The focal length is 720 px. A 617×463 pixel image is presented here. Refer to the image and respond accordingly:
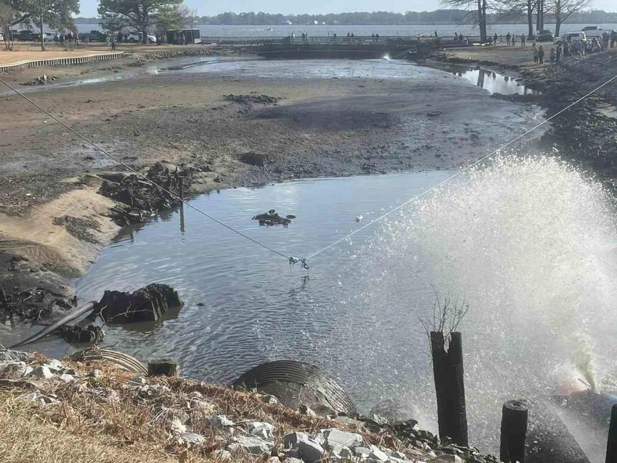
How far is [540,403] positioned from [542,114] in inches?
1149

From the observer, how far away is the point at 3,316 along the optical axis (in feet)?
45.4

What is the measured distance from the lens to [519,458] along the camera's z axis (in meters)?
8.47

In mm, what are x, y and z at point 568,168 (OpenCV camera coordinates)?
(8874, -2154, 24400)

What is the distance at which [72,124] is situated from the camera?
108ft

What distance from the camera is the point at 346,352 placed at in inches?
494

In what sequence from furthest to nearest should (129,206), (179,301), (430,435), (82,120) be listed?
1. (82,120)
2. (129,206)
3. (179,301)
4. (430,435)

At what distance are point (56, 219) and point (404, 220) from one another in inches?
362

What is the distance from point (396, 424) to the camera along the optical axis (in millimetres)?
8730

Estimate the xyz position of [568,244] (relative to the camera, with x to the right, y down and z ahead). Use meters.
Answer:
(5.97, 0.30, 16.43)

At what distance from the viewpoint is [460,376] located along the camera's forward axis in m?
8.92

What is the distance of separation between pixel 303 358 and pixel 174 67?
67433 mm

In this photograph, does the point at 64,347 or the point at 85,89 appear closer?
the point at 64,347

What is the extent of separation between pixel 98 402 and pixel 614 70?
46302 mm

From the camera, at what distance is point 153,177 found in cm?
2295

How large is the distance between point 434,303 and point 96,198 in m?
11.2

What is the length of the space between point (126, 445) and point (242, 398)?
227cm

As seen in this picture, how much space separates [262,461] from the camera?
20.4 ft

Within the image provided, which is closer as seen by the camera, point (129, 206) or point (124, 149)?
point (129, 206)

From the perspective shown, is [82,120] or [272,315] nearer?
[272,315]

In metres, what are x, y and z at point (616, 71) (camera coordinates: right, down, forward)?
(19.65, -10.20, 45.45)

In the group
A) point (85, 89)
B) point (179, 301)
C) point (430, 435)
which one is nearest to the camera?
point (430, 435)

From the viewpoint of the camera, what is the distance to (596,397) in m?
10.6
